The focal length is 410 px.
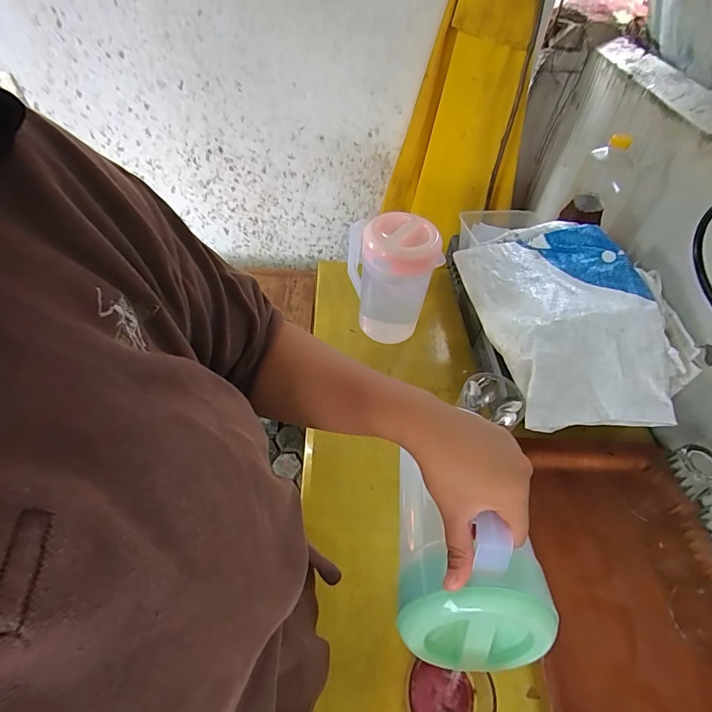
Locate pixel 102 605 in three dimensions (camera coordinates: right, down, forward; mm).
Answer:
(-88, 87, 149)

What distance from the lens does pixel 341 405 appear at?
0.36m

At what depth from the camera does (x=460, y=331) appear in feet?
2.76

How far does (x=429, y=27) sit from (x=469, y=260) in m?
0.53

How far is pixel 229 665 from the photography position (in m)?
0.20

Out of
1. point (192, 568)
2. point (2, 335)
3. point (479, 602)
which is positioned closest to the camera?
point (2, 335)

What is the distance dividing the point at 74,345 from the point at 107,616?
0.340 ft

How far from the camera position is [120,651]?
0.510ft

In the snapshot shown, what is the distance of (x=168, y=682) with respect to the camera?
0.17 meters

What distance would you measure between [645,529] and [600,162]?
604mm

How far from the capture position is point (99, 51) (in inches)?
35.98

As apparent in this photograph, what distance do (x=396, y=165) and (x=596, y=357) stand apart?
29.09 inches

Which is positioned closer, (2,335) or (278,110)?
(2,335)

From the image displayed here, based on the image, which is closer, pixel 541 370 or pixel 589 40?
pixel 541 370

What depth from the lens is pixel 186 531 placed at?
0.19 m

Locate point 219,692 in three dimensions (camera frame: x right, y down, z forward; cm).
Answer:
(-6.0, 14.9, 18.9)

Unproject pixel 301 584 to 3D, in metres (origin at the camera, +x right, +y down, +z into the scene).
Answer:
(-0.035, 0.145, 0.268)

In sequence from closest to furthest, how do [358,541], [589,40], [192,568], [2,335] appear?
[2,335] < [192,568] < [358,541] < [589,40]

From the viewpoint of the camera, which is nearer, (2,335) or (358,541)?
(2,335)

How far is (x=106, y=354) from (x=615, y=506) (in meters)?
0.71

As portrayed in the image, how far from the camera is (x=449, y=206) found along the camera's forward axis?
1.12m

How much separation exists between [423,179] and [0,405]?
1.13 m

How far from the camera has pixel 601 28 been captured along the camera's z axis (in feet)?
2.87
